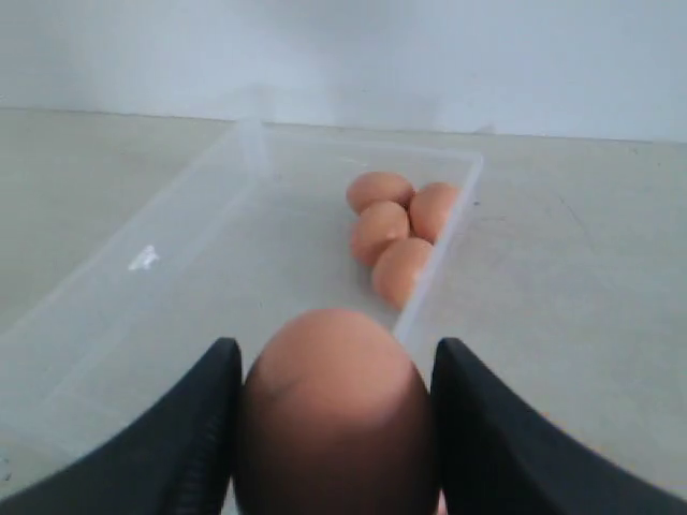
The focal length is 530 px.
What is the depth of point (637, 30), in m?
0.441
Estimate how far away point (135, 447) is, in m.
0.075
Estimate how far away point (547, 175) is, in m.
0.496
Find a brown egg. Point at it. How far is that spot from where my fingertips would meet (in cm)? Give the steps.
Where the fingertips would meet: pixel (339, 376), depth ≈ 12.0 cm
Brown egg: pixel (335, 435), depth ≈ 9.1 cm
Forward = object depth − fingertip depth = 9.1 − 12.0 = -2.9 cm
Right of the fingertips ≈ -0.1 cm
Down from the fingertips ≈ 0.2 cm
Distance = √(forward² + right² + down²) = √((-2.9)² + (-0.1)² + 0.2²) = 2.9 cm
